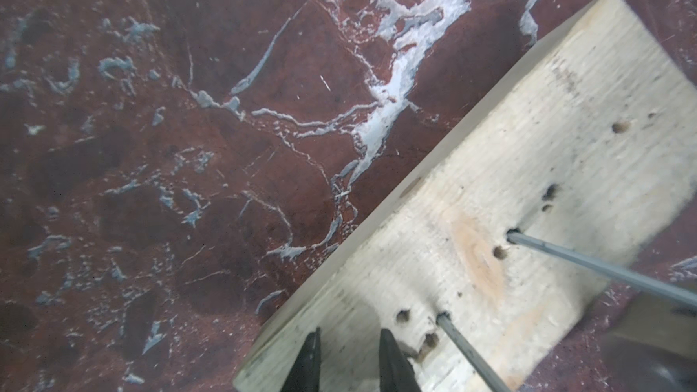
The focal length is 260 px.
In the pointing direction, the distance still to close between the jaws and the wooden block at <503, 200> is one inch.
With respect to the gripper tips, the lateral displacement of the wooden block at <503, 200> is two inches right.
